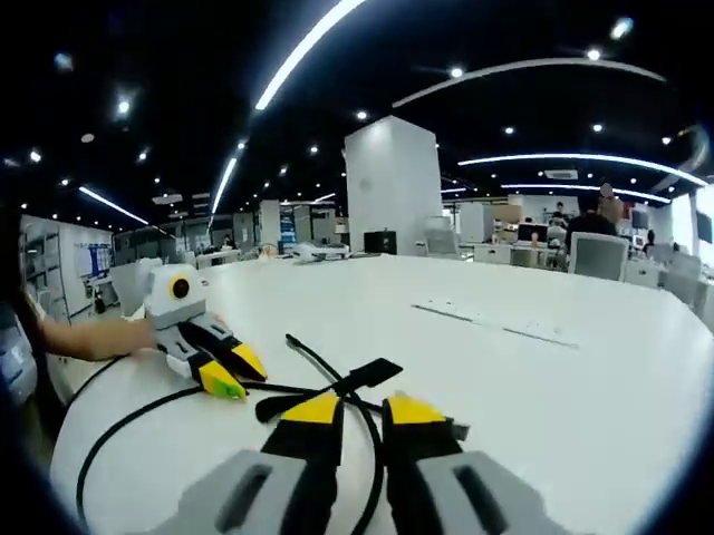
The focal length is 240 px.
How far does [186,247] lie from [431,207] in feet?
19.055

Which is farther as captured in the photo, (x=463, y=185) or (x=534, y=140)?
(x=463, y=185)

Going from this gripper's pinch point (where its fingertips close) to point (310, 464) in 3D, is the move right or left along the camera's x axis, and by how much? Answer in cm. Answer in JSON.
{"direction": "left", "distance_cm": 2.5}

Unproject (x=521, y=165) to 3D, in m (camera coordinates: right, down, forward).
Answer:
(3.701, -2.696, 3.943)

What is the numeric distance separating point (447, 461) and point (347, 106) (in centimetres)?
351.1

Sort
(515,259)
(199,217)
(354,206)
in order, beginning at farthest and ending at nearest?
1. (199,217)
2. (354,206)
3. (515,259)

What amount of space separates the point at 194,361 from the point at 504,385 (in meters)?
0.275

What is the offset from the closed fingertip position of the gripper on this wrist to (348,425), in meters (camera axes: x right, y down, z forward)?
(-0.019, 0.048, 0.022)

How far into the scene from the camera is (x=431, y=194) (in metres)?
3.033

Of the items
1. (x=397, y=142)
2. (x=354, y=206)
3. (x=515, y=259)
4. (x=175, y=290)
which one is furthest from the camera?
(x=354, y=206)

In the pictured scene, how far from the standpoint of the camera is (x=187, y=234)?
4.876 m

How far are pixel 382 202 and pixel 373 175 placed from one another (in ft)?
1.392

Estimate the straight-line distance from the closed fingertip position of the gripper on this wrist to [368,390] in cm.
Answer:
7.4

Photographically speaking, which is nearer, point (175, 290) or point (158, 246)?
point (175, 290)

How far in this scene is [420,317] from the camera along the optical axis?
35.2 cm

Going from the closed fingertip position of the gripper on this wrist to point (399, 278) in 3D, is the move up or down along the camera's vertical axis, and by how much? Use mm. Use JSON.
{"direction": "up", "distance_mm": 69}

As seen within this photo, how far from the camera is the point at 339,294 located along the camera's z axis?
20.29 inches

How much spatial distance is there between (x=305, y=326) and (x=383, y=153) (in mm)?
2994

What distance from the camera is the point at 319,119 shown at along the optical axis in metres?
2.815

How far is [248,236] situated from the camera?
5.583 m

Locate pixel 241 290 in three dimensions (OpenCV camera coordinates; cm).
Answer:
(-33.4, 2.1, 60.8)

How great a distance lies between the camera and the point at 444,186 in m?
5.079

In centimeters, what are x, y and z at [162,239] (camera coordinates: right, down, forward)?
(-511.4, -114.3, 442.6)

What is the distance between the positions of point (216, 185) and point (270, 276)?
507.9cm

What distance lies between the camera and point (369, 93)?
2256mm

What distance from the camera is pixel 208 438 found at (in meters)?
0.120
